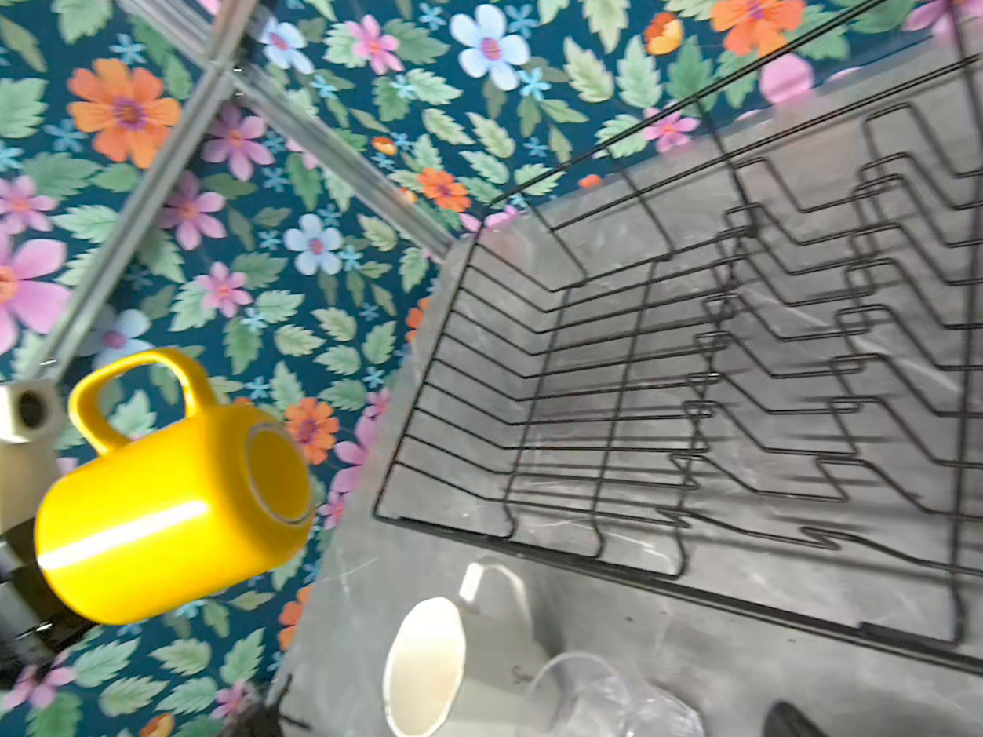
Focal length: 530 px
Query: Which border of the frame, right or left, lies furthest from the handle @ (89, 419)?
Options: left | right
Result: right
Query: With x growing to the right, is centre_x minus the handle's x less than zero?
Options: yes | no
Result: no
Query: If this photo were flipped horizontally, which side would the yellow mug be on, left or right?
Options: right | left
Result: right
